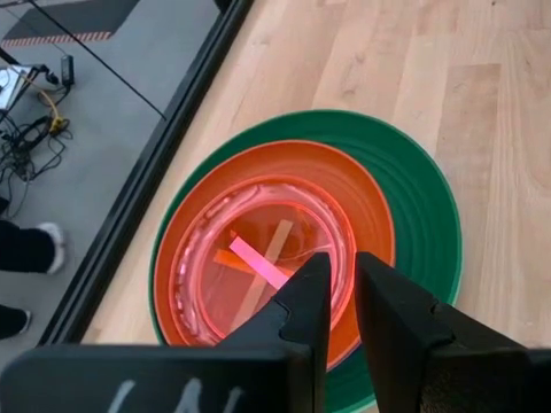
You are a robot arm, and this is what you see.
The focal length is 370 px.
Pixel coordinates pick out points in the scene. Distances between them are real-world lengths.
### What distance separates the spot at pixel (x=86, y=150) from the spot at pixel (x=22, y=77)?
Best guess: 37.3 in.

### Length of the straight line joining the spot at pixel (x=533, y=363) and the spot at pixel (x=225, y=181)?
About 12.7 in apart.

### What's nearer the camera in this picture, the spot at pixel (x=86, y=150) or the spot at pixel (x=533, y=363)?
The spot at pixel (x=533, y=363) is closest.

### Compute the depth of the spot at pixel (x=450, y=269) in camera coordinates.
Depth: 9.2 in.

### How far is the spot at pixel (x=413, y=388) to the spot at pixel (x=191, y=60)?
My estimate is 96.6 in.

### How far does the camera sit from the spot at pixel (x=22, y=77)?
Roughly 104.2 in from the viewpoint.

